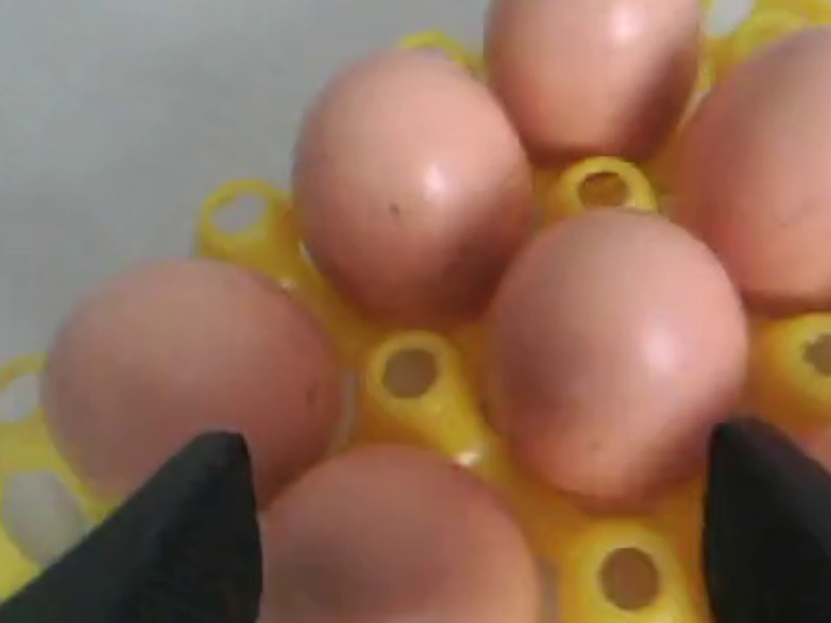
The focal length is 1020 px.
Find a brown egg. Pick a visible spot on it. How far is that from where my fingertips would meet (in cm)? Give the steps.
Where the fingertips would meet: pixel (479, 504), depth ≈ 12.0 cm
Brown egg: pixel (590, 38), depth ≈ 18.0 cm
Ahead = object depth - fingertip depth = 18.0 - 12.0 = 6.0 cm
Right of the fingertips ≈ 2.0 cm
Down from the fingertips ≈ -6.5 cm
Total distance = √(ahead² + right² + down²) = √(6.0² + 2.0² + (-6.5)²) = 9.1 cm
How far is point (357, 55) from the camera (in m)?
0.276
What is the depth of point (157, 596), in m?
0.087
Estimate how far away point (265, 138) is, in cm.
26.4
